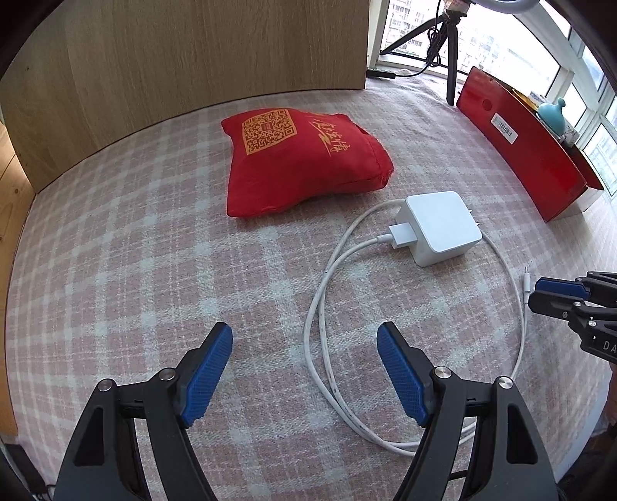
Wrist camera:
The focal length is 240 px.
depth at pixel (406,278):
14.1 cm
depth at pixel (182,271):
13.7 cm
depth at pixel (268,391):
11.1 cm
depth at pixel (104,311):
12.1 cm
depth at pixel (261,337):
12.3 cm
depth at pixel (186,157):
18.1 cm
